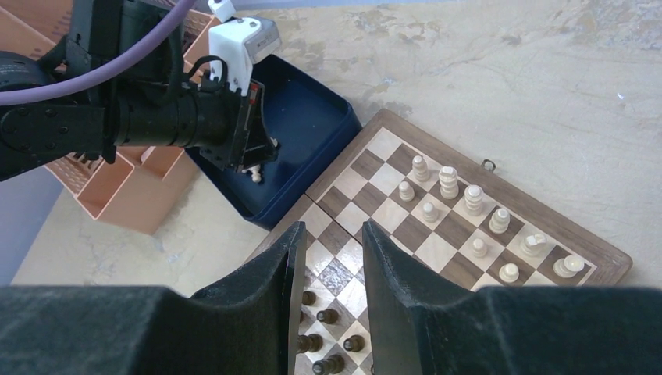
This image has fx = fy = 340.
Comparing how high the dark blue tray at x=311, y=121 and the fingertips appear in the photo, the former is higher.
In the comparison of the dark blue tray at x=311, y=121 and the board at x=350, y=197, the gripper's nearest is the board.
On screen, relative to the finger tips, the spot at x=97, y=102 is higher.
